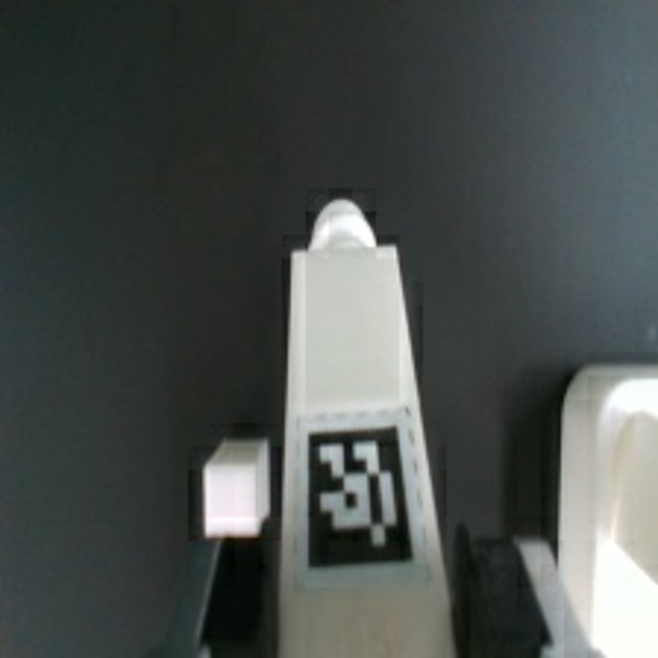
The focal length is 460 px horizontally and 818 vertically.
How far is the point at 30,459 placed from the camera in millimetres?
214

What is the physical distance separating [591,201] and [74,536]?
0.249m

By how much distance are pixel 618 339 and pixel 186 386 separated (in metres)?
0.194

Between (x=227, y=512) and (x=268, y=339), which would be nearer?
(x=227, y=512)

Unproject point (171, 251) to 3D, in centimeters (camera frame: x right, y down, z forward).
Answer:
(-7.3, -1.9, 21.1)

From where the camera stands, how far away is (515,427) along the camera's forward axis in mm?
209

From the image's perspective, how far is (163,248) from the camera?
211 mm

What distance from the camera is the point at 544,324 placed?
0.685 ft

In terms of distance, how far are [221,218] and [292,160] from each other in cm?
3.5

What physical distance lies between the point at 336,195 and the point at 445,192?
0.049 metres

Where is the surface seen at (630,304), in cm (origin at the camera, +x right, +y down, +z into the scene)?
(13.2, -0.5, 20.7)

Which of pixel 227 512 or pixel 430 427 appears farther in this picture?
pixel 430 427

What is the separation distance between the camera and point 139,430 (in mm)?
213

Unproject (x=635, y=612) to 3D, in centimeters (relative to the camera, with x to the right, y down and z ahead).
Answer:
(13.1, 7.0, 20.0)

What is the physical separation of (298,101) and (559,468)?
0.491ft

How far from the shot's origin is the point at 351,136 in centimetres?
20.9

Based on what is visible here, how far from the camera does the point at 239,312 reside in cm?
21.1

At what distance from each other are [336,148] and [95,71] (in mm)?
111

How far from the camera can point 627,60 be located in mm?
206

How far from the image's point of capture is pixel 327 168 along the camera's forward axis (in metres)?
0.209
